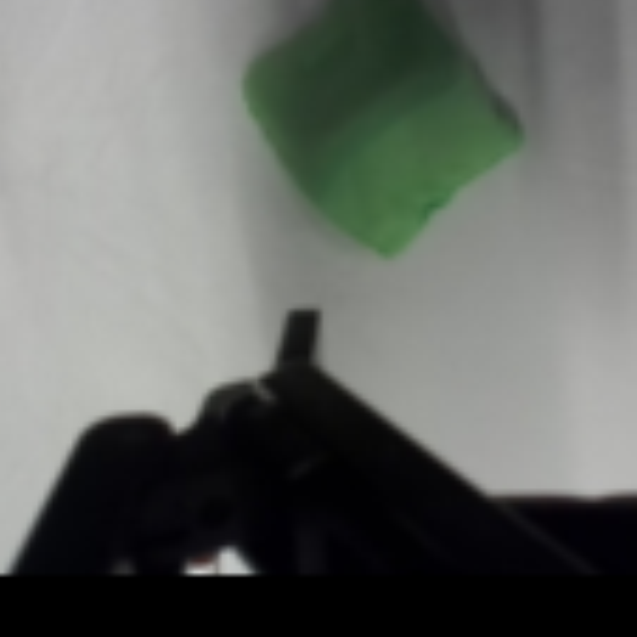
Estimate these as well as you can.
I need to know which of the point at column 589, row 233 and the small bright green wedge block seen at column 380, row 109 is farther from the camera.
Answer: the point at column 589, row 233
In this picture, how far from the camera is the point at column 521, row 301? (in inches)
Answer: 11.9 inches
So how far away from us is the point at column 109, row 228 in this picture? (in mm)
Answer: 301 millimeters
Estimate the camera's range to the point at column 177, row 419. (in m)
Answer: 0.332 meters
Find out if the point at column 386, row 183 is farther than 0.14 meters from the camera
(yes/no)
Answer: yes
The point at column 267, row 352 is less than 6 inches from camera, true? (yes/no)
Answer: no
